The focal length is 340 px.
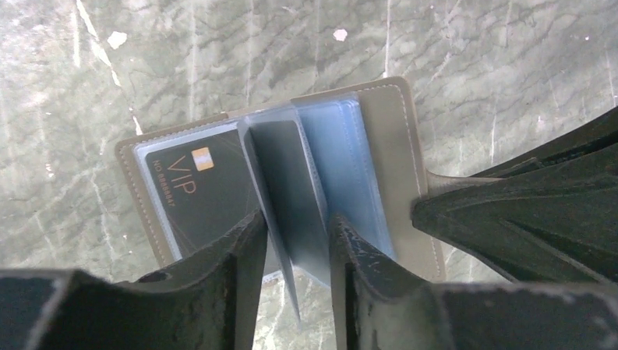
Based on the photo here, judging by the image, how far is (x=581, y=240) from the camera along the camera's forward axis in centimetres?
10.6

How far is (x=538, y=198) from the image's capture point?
0.10 meters

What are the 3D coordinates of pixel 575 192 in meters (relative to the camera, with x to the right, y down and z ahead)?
(0.078, 0.005, 0.097)

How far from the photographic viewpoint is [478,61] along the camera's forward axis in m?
0.20

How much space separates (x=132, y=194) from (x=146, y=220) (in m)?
0.02

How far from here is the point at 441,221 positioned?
13.7cm

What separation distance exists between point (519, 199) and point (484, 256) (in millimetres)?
34

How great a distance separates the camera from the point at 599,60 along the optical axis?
214 millimetres

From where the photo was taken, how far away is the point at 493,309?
0.03 meters

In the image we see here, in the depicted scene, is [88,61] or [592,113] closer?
[88,61]

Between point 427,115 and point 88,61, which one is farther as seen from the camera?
point 427,115

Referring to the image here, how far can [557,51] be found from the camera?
8.16 inches

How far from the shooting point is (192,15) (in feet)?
0.55

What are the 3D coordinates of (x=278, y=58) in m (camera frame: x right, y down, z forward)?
(-0.016, -0.062, 0.179)

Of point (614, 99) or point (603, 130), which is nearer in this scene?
point (603, 130)

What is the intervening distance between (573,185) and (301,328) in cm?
17.4

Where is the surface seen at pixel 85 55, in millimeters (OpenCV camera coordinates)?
(-109, -58, 163)

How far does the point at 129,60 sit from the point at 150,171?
0.06 metres

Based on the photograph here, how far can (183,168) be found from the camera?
0.17 metres

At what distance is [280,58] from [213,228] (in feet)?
0.32

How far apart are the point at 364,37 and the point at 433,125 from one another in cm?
6.7

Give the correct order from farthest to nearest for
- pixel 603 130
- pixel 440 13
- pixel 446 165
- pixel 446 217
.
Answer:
pixel 446 165 → pixel 440 13 → pixel 446 217 → pixel 603 130

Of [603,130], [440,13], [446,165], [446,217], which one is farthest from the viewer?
[446,165]
